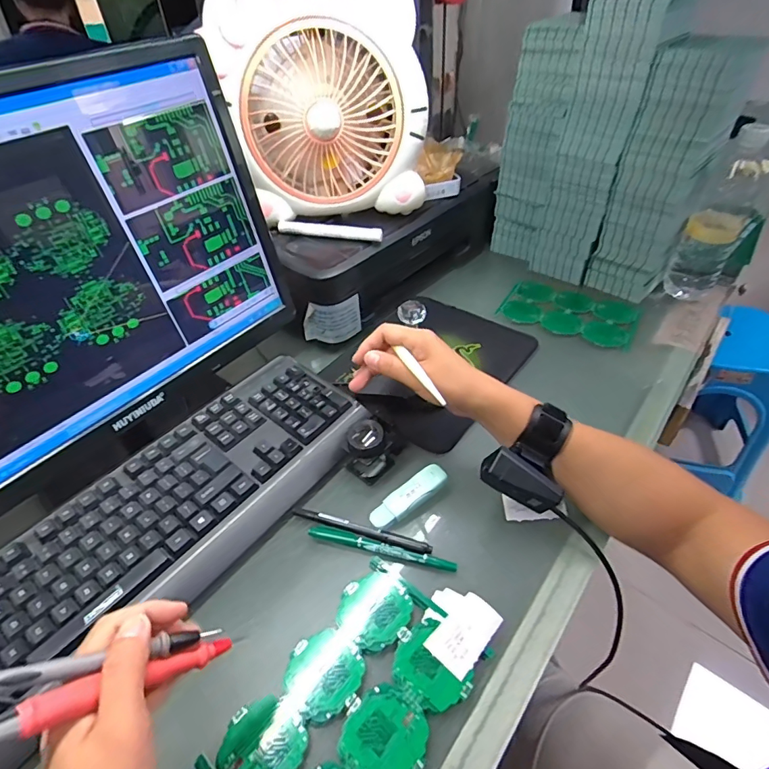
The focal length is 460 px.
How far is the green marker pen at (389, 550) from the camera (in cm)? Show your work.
Edge pixels: (309, 529), (457, 570)
Actual size across the view ~ 14.0 cm
Apparent size = sqrt((457 - 309)**2 + (570 - 529)**2) = 154 px
Distance from the camera = focal length * actual size / apparent size = 460 * 14.0 / 154 = 41.8 cm
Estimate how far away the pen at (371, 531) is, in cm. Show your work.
Edge pixels: (295, 509), (432, 551)
Actual size across the view ~ 13.4 cm
Apparent size = sqrt((432 - 295)**2 + (551 - 509)**2) = 143 px
Distance from the camera = focal length * actual size / apparent size = 460 * 13.4 / 143 = 43.1 cm
